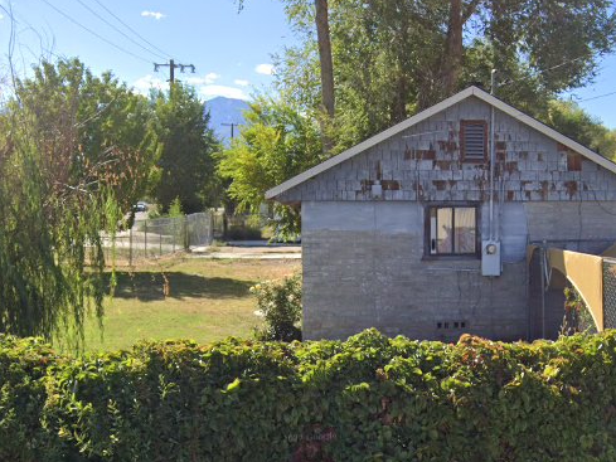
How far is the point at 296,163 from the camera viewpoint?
2396 cm

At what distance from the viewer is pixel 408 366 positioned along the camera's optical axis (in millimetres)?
4519

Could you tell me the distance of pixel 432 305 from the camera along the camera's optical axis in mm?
13474

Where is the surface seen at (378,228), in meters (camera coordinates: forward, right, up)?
(13.38, 1.35, 0.05)

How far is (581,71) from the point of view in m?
25.3

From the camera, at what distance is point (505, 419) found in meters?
4.37

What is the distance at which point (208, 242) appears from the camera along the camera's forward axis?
42.5 m

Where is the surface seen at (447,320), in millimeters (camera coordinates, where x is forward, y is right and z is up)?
(13443, 2688, -1718)

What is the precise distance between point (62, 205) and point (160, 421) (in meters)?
4.60

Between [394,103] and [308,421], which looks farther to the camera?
[394,103]

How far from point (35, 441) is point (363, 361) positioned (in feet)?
6.51

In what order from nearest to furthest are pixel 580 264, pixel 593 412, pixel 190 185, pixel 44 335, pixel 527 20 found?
1. pixel 593 412
2. pixel 44 335
3. pixel 580 264
4. pixel 527 20
5. pixel 190 185

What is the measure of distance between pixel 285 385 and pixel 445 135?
947cm

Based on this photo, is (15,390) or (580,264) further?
(580,264)

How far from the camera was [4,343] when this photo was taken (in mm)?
5505

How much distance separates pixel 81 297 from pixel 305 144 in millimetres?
16461

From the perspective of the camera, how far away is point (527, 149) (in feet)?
43.1

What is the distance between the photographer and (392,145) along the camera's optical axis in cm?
1328

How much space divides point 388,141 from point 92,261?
241 inches

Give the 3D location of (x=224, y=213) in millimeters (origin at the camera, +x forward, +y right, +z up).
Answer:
(48784, -5223, 1194)

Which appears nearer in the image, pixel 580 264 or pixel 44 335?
pixel 44 335

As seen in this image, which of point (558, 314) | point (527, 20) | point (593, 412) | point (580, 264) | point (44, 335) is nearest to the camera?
point (593, 412)

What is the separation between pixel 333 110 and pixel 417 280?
488 inches
